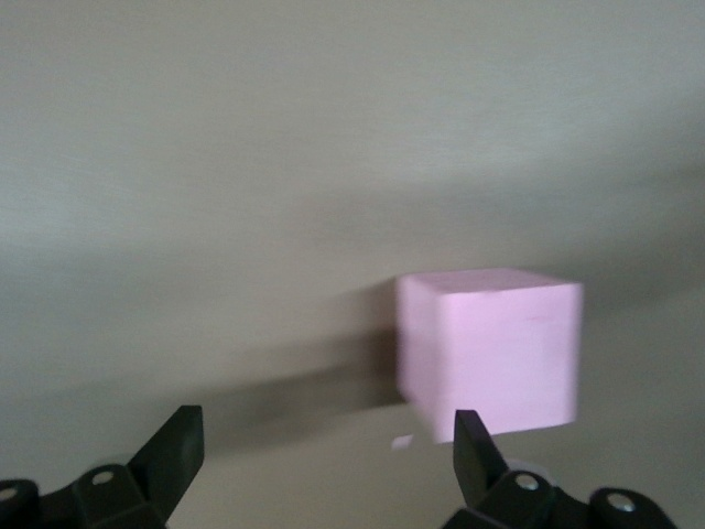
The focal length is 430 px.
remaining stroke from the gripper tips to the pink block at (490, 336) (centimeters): 0.7
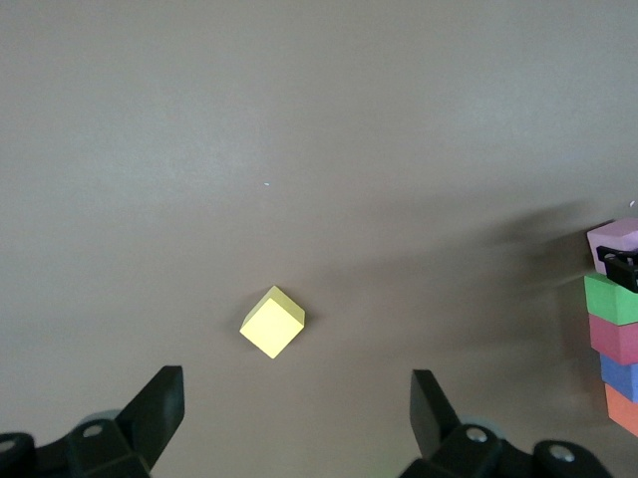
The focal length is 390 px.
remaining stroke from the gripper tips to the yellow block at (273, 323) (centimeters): 34.1
